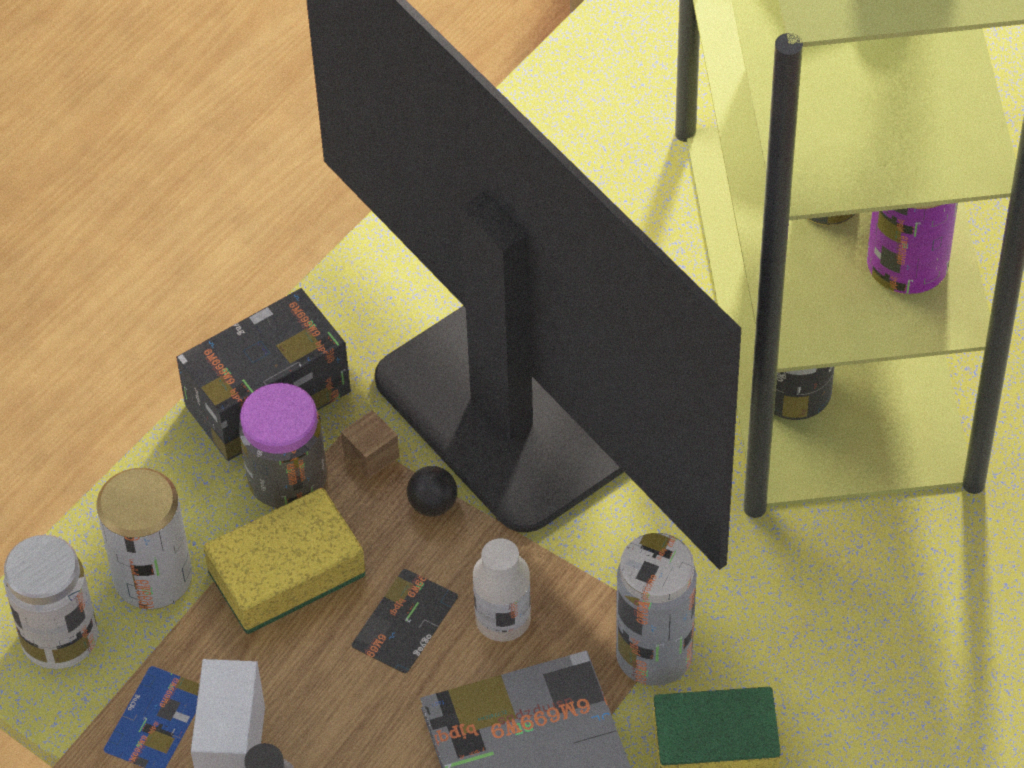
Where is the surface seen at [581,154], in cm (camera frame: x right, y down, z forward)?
(6.3, -20.8, 304.1)

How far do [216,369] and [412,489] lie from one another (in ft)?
0.64

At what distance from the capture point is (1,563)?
366.9cm

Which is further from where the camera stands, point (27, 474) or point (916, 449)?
point (27, 474)

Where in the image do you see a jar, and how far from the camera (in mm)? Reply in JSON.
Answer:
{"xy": [655, 609], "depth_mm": 2622}

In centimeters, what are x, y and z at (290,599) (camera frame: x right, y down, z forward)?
(-18.2, 17.7, 275.6)

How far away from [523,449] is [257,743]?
356 mm

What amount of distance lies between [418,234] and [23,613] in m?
0.47

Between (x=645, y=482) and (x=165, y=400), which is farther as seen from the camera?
(x=165, y=400)

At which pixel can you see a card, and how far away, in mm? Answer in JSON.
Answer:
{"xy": [404, 621], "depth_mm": 2767}

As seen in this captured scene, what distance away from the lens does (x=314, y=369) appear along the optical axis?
9.314ft

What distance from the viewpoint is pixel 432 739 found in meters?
2.70

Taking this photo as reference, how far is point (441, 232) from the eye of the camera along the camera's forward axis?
9.181 ft

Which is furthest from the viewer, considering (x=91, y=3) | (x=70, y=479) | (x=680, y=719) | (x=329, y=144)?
(x=91, y=3)

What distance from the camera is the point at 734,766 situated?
267.0 centimetres

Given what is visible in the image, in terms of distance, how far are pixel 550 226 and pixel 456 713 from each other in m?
0.41

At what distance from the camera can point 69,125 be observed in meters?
4.01

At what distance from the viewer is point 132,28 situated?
4096 millimetres

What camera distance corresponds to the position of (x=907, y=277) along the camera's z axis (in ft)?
8.76
